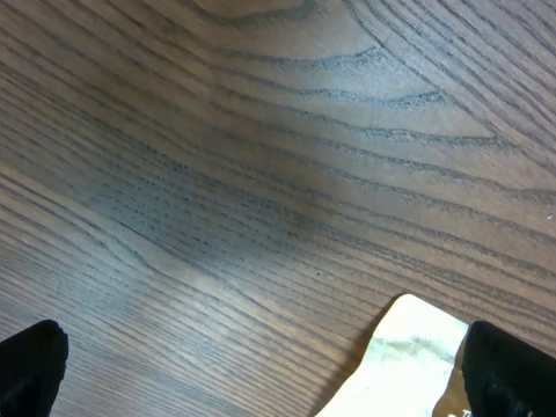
Relative to the camera, the spot at (205, 323) is deeper than the spot at (481, 44) by 1.8 inches.
Relative to the camera, the spot at (63, 236) is deeper than the spot at (317, 61) by 0.9 inches.
The range from the camera to the spot at (180, 300) is 7.5 inches.
The spot at (280, 273) lies at roughly 7.4 inches from the camera.
The camera's distance to the spot at (399, 229) comes out to 7.1 inches.
distance from the spot at (399, 229) to the spot at (63, 236) is roughly 6.3 inches
The real-world distance between the spot at (205, 323) and the spot at (180, 300) is approximately 0.8 inches.
